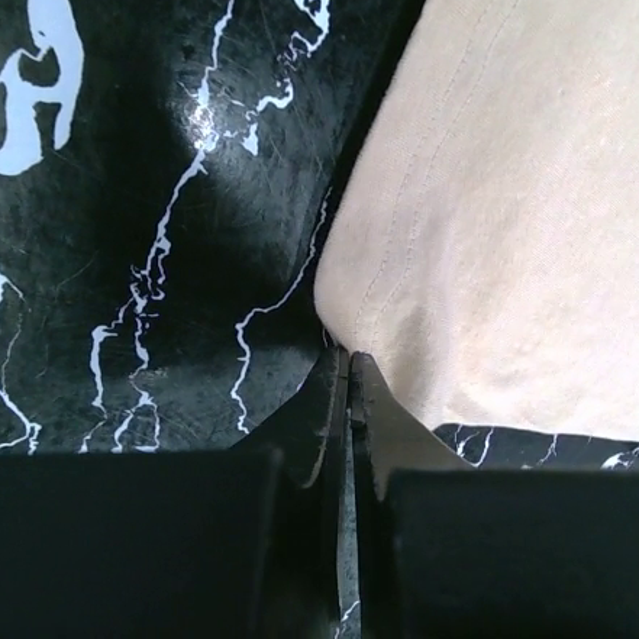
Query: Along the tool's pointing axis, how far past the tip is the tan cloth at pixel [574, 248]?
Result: I'd say 4.9 centimeters.
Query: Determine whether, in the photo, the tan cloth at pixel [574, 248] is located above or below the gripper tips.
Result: In the photo, the tan cloth at pixel [574, 248] is above the gripper tips.
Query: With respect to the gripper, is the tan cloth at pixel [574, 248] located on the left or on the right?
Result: Right.
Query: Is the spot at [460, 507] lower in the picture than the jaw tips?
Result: Yes.
